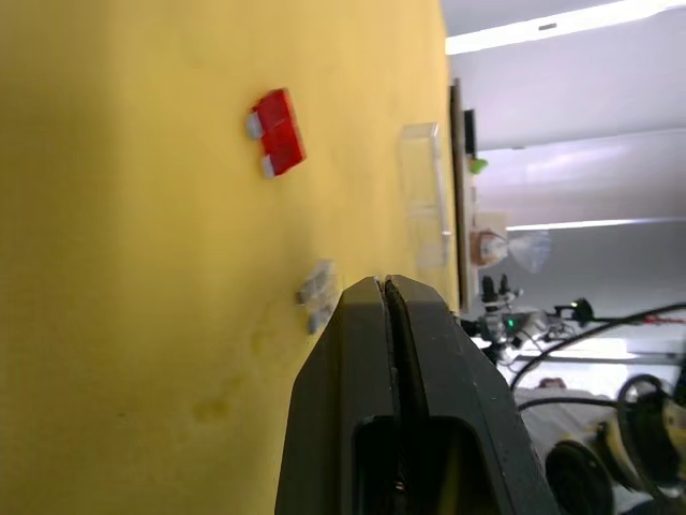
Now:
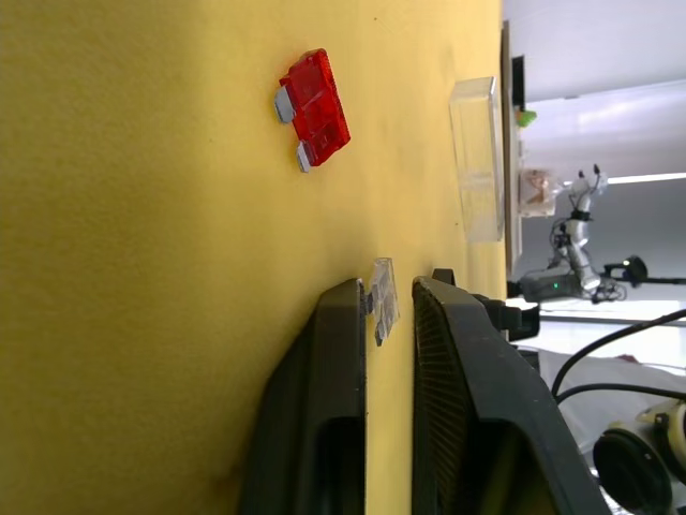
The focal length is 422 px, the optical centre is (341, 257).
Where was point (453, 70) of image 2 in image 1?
[401, 115]
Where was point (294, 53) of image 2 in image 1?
[263, 88]
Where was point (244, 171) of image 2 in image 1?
[223, 170]
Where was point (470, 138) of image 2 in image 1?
[415, 174]
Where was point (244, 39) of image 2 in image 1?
[226, 75]
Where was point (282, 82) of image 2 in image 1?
[254, 109]
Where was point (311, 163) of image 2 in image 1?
[275, 172]
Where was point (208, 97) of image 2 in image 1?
[199, 114]
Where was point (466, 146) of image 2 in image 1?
[413, 180]
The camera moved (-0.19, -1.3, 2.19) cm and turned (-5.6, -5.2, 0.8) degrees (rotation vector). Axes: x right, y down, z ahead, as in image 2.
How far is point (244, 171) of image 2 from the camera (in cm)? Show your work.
In image 1: (223, 170)
Lens distortion: small
Corrected for the turn = (223, 170) rotated by (5.6, 5.2, -0.8) degrees = (260, 130)
Parallax in y = 130 - 171 = -41 px
Pixels from centre = 130 - 257 = -127 px
Depth = (focal length * move down - pixels from centre * move ahead) / parallax = (422 * (-1.3) - (-127) * 2.19) / (-41) = (-548.6 - (-278.13)) / (-41) = -270.47 / (-41) = 6.6 cm
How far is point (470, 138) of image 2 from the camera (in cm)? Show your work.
In image 1: (415, 174)
Lens distortion: small
Corrected for the turn = (415, 174) rotated by (5.6, 5.2, -0.8) degrees = (456, 127)
Parallax in x = 456 - 470 = -14 px
Pixels from centre = 456 - 341 = 115 px
Depth = (focal length * move right - pixels from centre * move ahead) / parallax = (422 * (-0.19) - 115 * 2.19) / (-14) = (-80.18 - 251.85) / (-14) = -332.03 / (-14) = 23.7 cm
